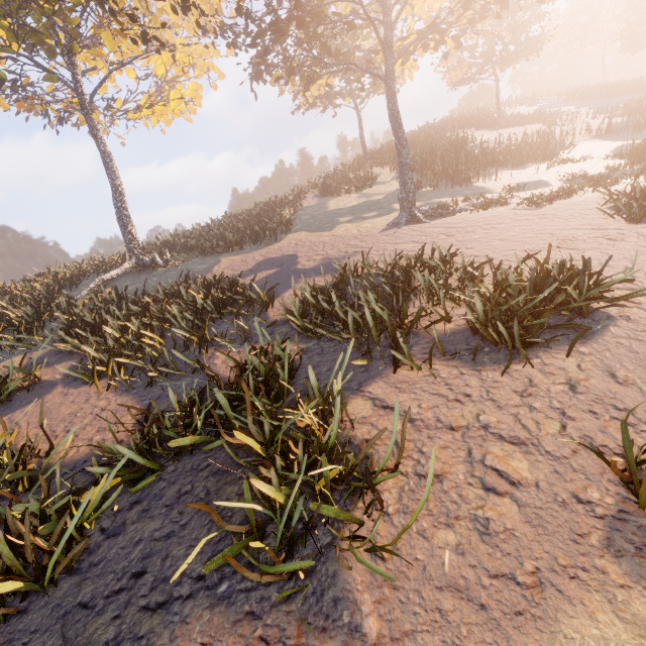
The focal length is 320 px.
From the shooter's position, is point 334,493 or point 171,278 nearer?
point 334,493

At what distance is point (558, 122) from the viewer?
28.8 metres

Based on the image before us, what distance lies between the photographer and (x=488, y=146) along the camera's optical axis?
82.9ft

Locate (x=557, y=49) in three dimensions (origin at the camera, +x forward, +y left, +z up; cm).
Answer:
(5025, -3651, 4248)

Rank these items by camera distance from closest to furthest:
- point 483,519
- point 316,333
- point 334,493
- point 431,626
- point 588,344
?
point 431,626 → point 483,519 → point 334,493 → point 588,344 → point 316,333

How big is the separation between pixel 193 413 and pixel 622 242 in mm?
11282

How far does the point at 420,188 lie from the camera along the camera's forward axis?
22.2 metres

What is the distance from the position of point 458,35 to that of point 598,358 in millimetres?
20715

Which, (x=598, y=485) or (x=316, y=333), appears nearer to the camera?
(x=598, y=485)

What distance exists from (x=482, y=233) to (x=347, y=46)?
23.9 metres

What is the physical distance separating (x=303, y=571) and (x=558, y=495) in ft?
9.02

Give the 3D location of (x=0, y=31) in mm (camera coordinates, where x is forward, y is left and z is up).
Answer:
(17062, 17036, 15383)

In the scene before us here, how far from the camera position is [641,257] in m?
7.60

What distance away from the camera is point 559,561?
2918mm

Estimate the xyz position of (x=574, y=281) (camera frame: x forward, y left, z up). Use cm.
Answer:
(591, -461, 77)

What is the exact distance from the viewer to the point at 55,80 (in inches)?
564

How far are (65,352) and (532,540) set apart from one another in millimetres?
11917

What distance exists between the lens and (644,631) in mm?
2482

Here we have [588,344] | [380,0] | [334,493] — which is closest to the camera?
[334,493]

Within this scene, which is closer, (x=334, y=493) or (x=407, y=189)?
(x=334, y=493)

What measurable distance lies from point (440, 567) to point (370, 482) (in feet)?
3.70

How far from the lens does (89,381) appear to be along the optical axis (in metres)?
7.73

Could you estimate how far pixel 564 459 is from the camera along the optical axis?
12.2 ft
